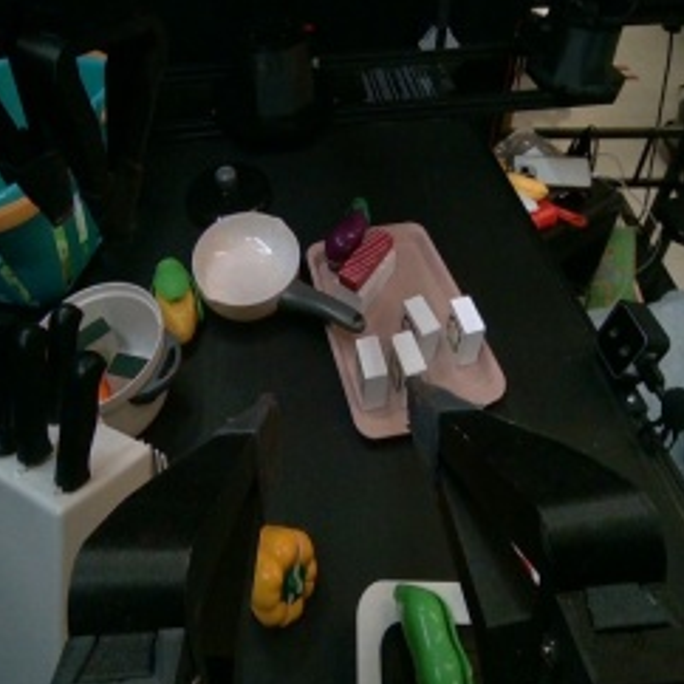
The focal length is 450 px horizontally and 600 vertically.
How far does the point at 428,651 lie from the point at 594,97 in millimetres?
760

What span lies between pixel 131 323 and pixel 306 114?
1.269 feet

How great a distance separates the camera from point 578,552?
7.2 centimetres

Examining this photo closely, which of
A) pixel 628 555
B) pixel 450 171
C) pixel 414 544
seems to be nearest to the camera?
pixel 628 555

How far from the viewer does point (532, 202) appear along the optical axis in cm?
86.8

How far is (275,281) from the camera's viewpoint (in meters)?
0.497

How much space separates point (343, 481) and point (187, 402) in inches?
6.27

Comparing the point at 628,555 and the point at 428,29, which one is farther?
the point at 428,29

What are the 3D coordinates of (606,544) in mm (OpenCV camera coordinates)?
(43, 25, 73)

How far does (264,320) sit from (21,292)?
26.6 centimetres

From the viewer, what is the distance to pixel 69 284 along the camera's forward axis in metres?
0.502

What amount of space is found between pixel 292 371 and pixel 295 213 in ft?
0.691

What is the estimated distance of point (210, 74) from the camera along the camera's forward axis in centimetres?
80.1

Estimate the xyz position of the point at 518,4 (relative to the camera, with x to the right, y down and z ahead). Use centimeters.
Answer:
(34.3, -49.3, 85.4)

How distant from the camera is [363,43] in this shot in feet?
2.848

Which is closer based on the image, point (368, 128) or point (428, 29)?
point (368, 128)

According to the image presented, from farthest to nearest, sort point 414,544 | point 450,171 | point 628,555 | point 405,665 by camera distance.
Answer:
point 450,171
point 414,544
point 405,665
point 628,555

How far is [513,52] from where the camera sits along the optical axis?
0.873m

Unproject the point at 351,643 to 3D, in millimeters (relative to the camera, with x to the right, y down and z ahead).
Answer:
(7, 158, 311)

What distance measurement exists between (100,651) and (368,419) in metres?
0.336

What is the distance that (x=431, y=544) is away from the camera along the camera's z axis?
13.68 inches

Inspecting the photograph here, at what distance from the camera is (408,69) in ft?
2.808
